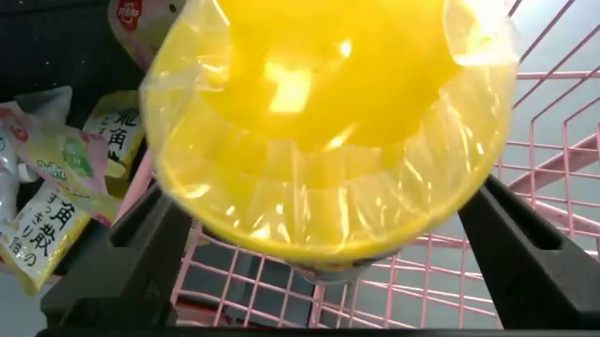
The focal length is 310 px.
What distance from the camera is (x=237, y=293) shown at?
367 mm

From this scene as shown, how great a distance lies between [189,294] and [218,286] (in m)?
0.033

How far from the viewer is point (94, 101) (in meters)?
0.545

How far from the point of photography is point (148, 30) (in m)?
0.296

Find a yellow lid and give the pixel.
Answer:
(327, 122)

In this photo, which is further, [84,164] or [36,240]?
[36,240]

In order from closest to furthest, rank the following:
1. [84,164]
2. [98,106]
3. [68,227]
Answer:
1. [84,164]
2. [68,227]
3. [98,106]

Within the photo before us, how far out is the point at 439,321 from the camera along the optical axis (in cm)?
70.3

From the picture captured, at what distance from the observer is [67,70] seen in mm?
505

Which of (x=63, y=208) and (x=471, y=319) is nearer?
(x=63, y=208)

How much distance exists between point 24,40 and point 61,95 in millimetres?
99

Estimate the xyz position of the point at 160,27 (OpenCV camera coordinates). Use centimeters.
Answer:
(-13.1, -13.5, 28.9)

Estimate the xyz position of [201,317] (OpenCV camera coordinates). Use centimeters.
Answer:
(-11.5, 17.1, 36.1)

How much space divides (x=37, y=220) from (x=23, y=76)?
29.4 cm

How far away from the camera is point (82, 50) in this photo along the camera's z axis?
0.452 meters

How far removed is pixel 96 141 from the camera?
224 mm

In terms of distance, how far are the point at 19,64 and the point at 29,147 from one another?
359mm

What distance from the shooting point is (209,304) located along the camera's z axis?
1.151 ft
